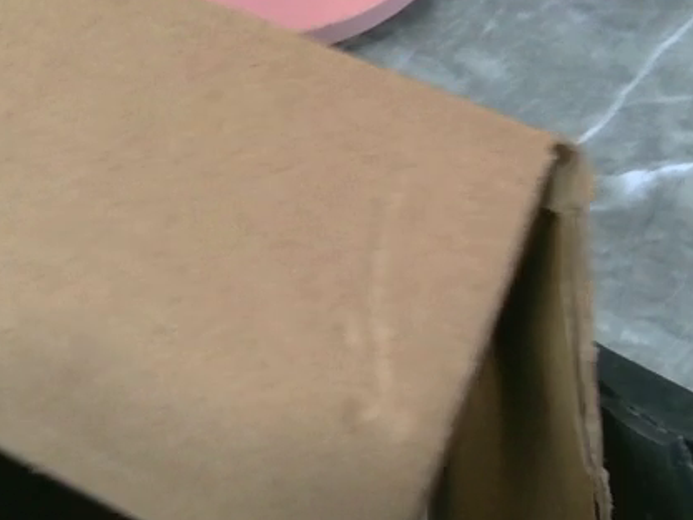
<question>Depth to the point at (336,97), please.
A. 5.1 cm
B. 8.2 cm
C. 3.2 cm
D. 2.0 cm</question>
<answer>B</answer>
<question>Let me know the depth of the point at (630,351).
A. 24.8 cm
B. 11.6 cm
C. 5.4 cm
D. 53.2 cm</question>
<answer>A</answer>
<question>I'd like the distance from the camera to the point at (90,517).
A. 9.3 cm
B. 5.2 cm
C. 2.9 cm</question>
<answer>A</answer>
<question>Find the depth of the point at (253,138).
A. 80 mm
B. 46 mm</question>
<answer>A</answer>
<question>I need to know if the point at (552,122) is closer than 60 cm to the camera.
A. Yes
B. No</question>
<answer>A</answer>
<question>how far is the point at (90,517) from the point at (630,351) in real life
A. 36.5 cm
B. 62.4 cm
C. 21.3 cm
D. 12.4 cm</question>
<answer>C</answer>
